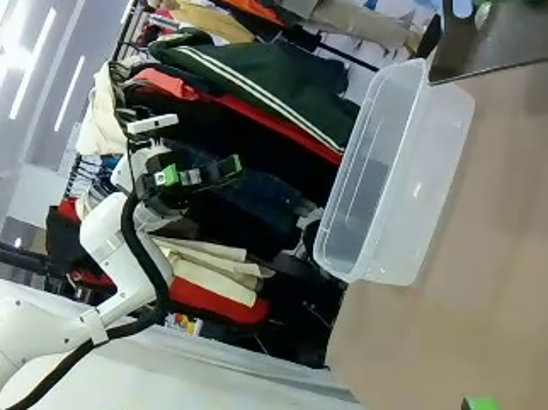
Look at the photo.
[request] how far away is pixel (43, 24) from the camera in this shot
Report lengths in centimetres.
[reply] The camera is 508.2 cm from pixel (43, 24).
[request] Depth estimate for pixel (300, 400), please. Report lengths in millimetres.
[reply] Maybe 2064 mm.
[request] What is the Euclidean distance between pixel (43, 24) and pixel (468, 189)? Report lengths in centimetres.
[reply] Around 513.8 cm.
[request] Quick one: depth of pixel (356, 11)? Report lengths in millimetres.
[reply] 3377 mm, roughly.
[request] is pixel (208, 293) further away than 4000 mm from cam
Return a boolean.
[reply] false
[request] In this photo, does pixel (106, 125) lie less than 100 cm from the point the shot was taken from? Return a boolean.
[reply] false
